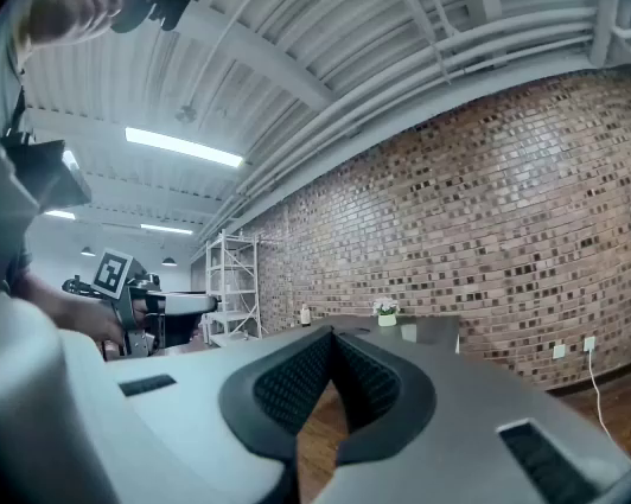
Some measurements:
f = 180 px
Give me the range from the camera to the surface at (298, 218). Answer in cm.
235.6 cm
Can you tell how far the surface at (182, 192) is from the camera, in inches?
127.9 in
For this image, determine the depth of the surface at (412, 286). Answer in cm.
129.4 cm
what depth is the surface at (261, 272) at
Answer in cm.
298.4 cm
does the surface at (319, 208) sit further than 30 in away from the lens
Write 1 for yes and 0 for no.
1
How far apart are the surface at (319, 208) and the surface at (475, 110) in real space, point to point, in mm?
1847 mm
